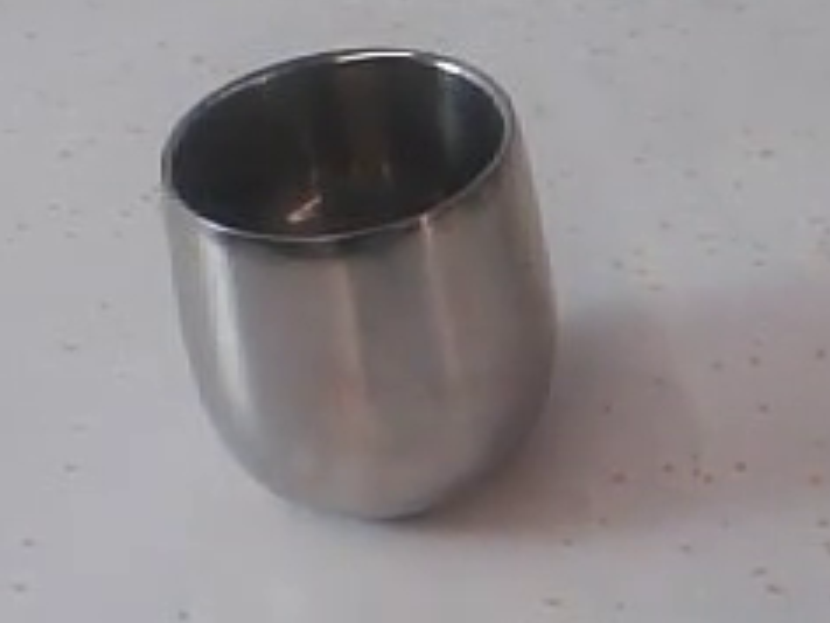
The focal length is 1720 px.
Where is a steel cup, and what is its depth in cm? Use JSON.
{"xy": [362, 327], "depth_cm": 31.2}
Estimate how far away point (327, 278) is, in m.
0.304
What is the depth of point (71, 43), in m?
0.529
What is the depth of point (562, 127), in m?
0.459
